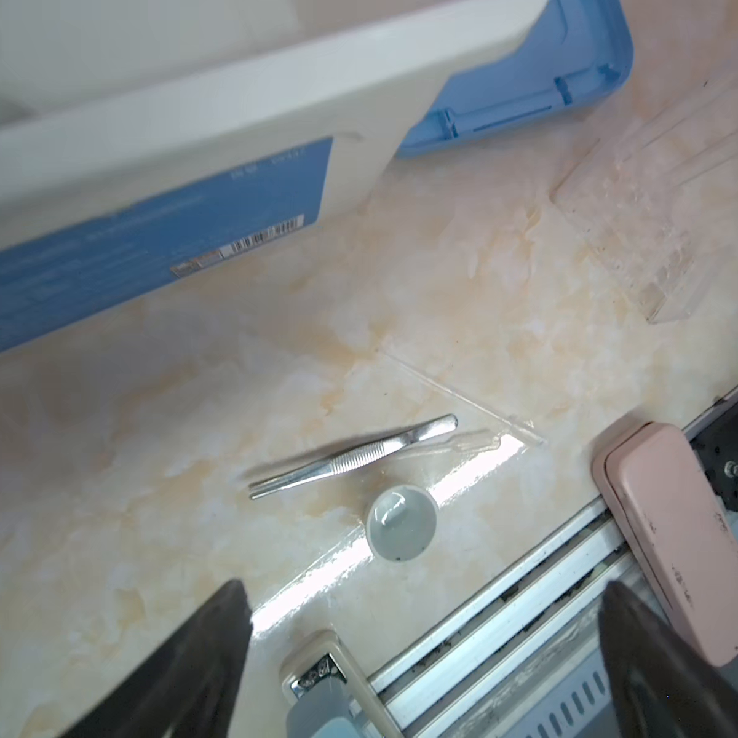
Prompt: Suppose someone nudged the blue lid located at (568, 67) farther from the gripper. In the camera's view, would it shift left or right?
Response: right

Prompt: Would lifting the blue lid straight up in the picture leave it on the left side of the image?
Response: no

